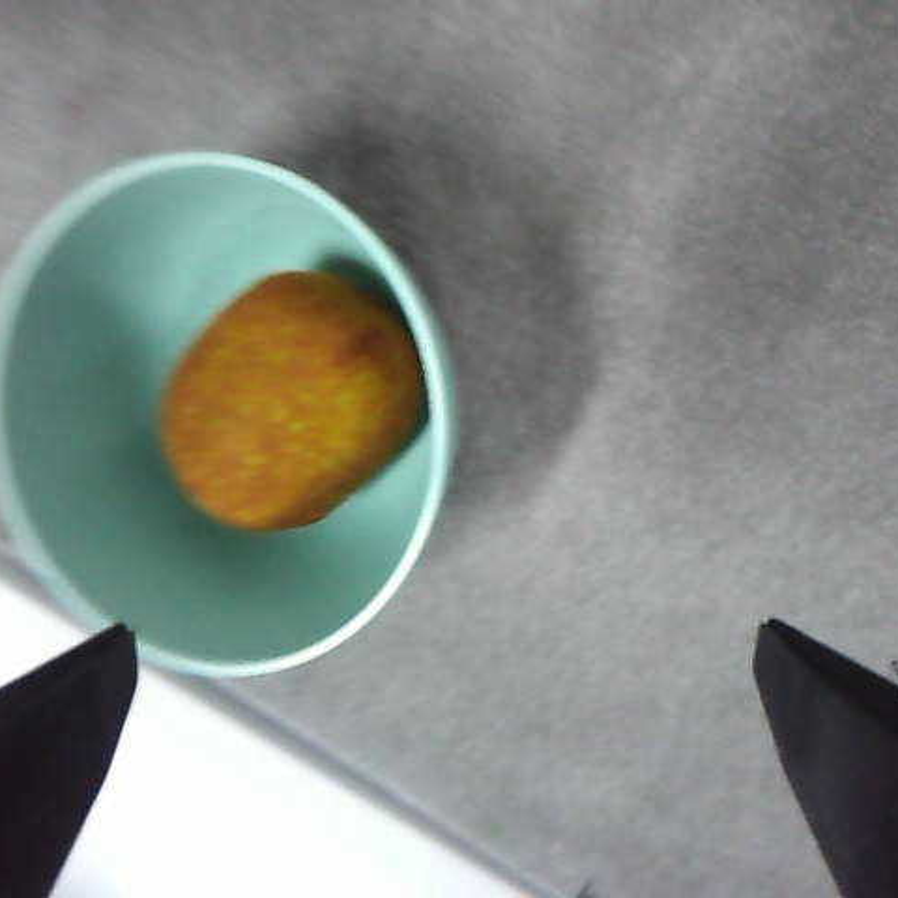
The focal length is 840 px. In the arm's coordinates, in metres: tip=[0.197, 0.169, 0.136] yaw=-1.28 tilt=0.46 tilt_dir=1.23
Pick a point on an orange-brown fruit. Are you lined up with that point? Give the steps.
Orange-brown fruit: at (292, 401)
Spot straight below the gripper: (597, 521)
Error right in the image ≈ -0.062 m
Error up in the image ≈ 0.032 m
Image right, in the arm's axes = (cos(yaw), sin(yaw)) = (cos(-1.28), sin(-1.28)) = (0.287, -0.958)
Image up, in the arm's axes = (-sin(yaw), cos(yaw)) = (0.958, 0.287)
Move = error right × image right + error up × image up = -0.062 × (0.287, -0.958) + 0.032 × (0.958, 0.287) = (0.013, 0.069) m
Target = tip + move = (0.197, 0.169) + (0.013, 0.069) = (0.210, 0.238) m
Length of the move = √(0.013² + 0.069²) = 0.070 m
Lined up (within 0.02 m)? 0.070 ≥ 0.02, so no
